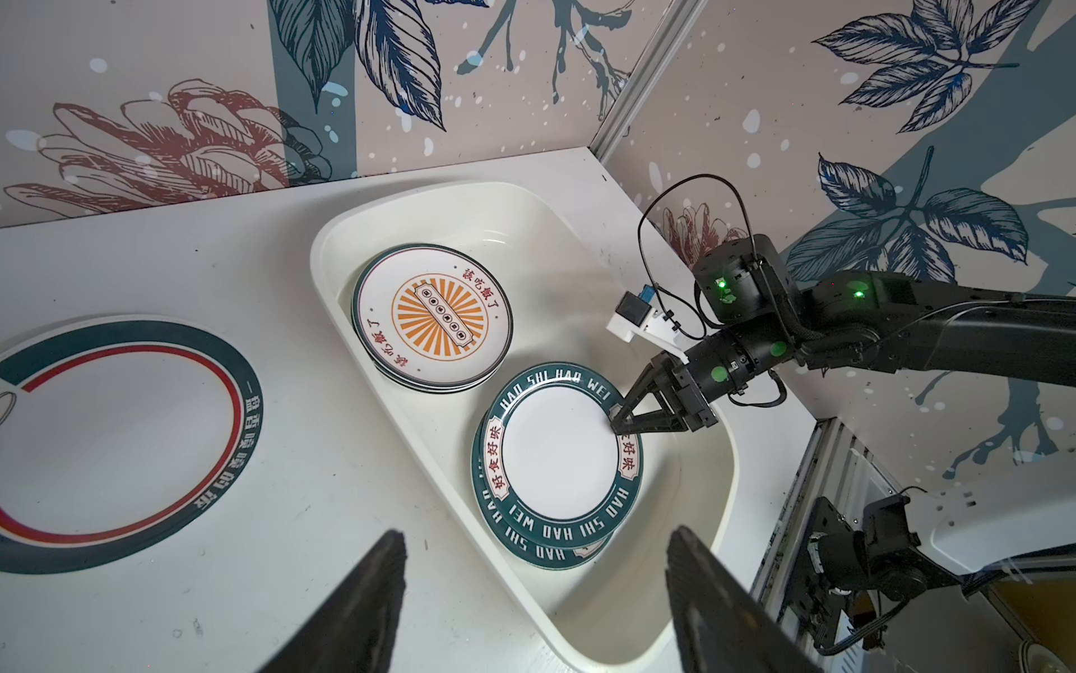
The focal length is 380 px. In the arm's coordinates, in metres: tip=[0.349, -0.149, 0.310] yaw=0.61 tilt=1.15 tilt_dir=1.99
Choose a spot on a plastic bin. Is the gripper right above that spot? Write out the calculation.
Plastic bin: at (343, 233)
Spot straight below the gripper: (388, 606)
Offset right in the picture ≈ -0.114 m
Offset up in the picture ≈ 0.279 m
Picture right, in the arm's axes = (cos(yaw), sin(yaw)) = (cos(0.61), sin(0.61)) = (0.820, 0.573)
Picture up, in the arm's axes = (-sin(yaw), cos(yaw)) = (-0.573, 0.820)
Move = offset right * picture right + offset up * picture up = -0.114 * (0.820, 0.573) + 0.279 * (-0.573, 0.820) = (-0.253, 0.163) m
Goal = tip + move = (0.349, -0.149) + (-0.253, 0.163) = (0.096, 0.014) m
Distance to move = sqrt((-0.253)^2 + 0.163^2) = 0.301 m
Lined up (within 0.02 m)? 0.301 >= 0.02, so no
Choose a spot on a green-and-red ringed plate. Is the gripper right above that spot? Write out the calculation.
Green-and-red ringed plate: at (116, 436)
Spot straight below the gripper: (388, 606)
Offset right in the picture ≈ -0.222 m
Offset up in the picture ≈ 0.096 m
Picture right, in the arm's axes = (cos(yaw), sin(yaw)) = (cos(0.61), sin(0.61)) = (0.820, 0.573)
Picture up, in the arm's axes = (-sin(yaw), cos(yaw)) = (-0.573, 0.820)
Move = offset right * picture right + offset up * picture up = -0.222 * (0.820, 0.573) + 0.096 * (-0.573, 0.820) = (-0.237, -0.048) m
Goal = tip + move = (0.349, -0.149) + (-0.237, -0.048) = (0.112, -0.197) m
Distance to move = sqrt((-0.237)^2 + (-0.048)^2) = 0.242 m
Lined up (within 0.02 m)? 0.242 >= 0.02, so no
